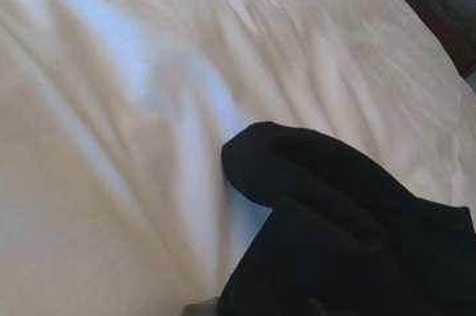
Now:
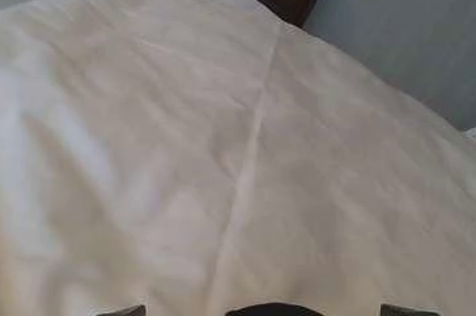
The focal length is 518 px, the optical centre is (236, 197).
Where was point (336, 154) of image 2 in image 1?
out of view
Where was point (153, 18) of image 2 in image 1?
[382, 38]
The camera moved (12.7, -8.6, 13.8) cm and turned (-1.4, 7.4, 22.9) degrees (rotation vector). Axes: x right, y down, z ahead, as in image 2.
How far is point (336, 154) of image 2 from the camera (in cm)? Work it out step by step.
Match in image 1: out of view, so can't triangulate
Estimated depth ≈ 61.0 cm
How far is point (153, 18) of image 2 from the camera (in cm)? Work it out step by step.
Match in image 1: (382, 38)
Lens distortion: small
Corrected for the turn = (382, 38) rotated by (1.4, -7.4, -22.9) degrees = (240, -3)
Parallax in x = 240 - 153 = 87 px
Pixels from centre = 240 - 236 = 4 px
Depth = (focal length · move right - pixels from centre · move ahead) / parallax = (518 · 12.7 - 4 · 13.8) / 87 = (6578.6 - 55.2) / 87 = 6523.4 / 87 = 75.0 cm
